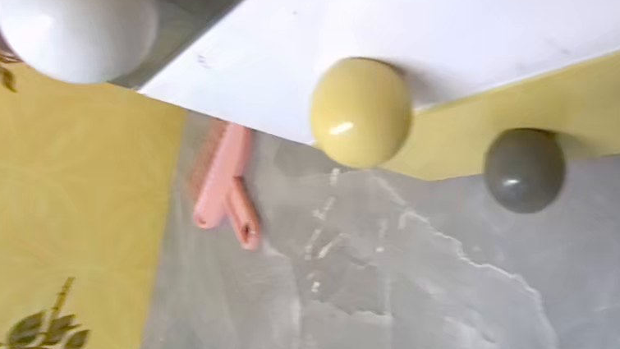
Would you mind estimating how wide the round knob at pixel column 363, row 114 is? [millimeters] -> 28 mm
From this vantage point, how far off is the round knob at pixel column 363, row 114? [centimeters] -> 15.0 cm
